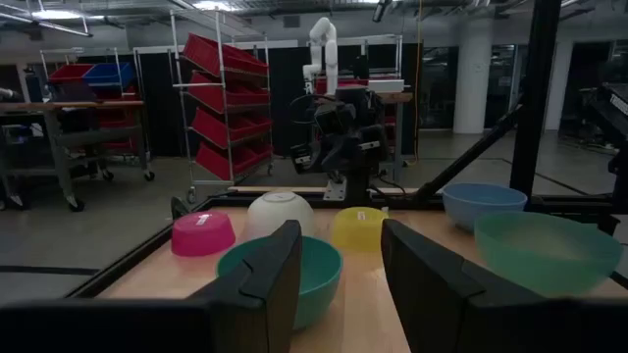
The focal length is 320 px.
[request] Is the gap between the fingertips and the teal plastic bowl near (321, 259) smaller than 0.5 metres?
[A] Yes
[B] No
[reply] [A]
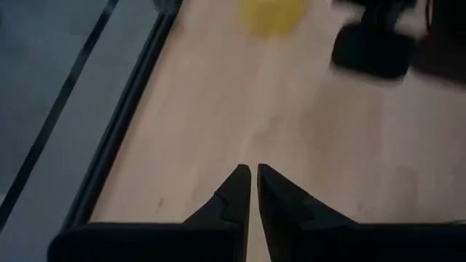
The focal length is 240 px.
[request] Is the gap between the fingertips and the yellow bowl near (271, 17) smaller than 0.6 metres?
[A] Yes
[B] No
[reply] [A]
